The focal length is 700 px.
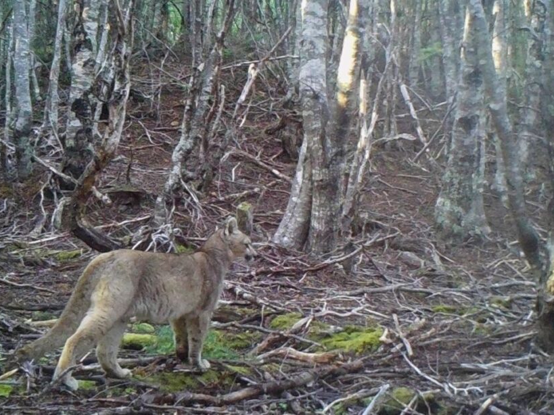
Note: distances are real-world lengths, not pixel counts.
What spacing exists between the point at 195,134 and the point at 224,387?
25.6 feet

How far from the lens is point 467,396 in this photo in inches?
233

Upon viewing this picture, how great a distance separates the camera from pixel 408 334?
301 inches

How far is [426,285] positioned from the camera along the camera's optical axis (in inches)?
427

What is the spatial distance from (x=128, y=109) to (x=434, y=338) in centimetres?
1395

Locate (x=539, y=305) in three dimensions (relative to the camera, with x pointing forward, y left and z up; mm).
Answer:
(6847, -2556, -952)

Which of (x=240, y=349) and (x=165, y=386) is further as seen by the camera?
(x=240, y=349)

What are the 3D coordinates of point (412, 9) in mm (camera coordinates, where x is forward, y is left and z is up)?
(23389, -4511, 6622)

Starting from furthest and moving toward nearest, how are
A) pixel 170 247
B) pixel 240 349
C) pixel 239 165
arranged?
pixel 239 165 > pixel 170 247 > pixel 240 349

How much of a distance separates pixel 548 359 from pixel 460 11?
40.2ft

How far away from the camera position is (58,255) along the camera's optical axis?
10.7 meters

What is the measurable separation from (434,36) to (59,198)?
71.1 ft

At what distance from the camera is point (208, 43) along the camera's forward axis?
13351mm

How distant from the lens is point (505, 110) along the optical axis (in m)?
6.97

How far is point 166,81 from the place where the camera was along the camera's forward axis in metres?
21.1

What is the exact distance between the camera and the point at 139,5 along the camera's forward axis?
23.0 metres

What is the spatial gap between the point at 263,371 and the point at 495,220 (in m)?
10.8

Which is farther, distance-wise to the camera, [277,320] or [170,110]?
[170,110]

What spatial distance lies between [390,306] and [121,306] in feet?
14.4

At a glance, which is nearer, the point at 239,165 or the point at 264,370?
the point at 264,370

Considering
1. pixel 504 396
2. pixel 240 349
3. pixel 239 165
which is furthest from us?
pixel 239 165

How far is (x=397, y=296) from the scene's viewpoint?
392 inches

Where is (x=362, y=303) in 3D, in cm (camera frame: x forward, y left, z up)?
(930, -114, -128)
